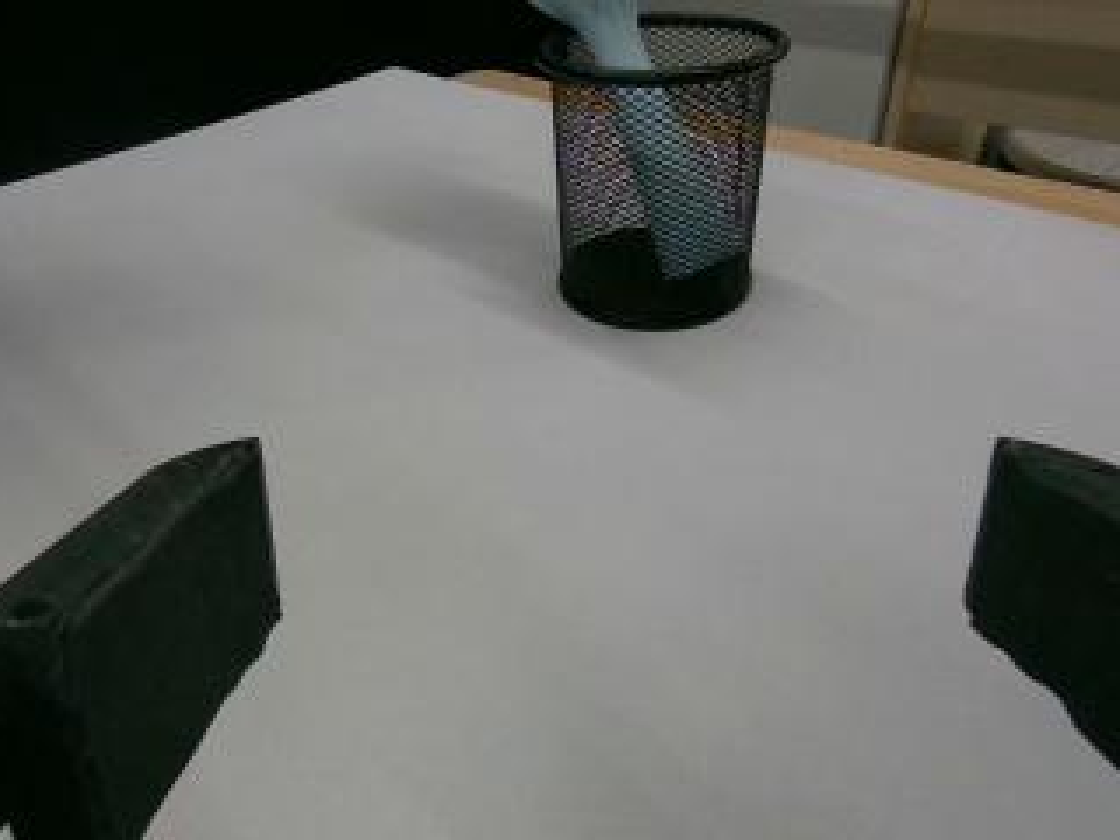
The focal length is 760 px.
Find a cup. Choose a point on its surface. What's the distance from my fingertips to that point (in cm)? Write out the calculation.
Where the fingertips would meet: at (611, 463), depth ~ 11.2 cm
Cup: at (663, 173), depth ~ 26.4 cm
Ahead = object depth - fingertip depth = 26.4 - 11.2 = 15.2 cm
Right of the fingertips ~ 3.0 cm
Down from the fingertips ~ -9.2 cm
Straight-line distance = sqrt(ahead**2 + right**2 + down**2) = sqrt(15.2**2 + 3.0**2 + (-9.2)**2) = 18.0 cm
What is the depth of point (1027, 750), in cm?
16.3
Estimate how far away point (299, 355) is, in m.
0.30
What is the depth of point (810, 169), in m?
0.42
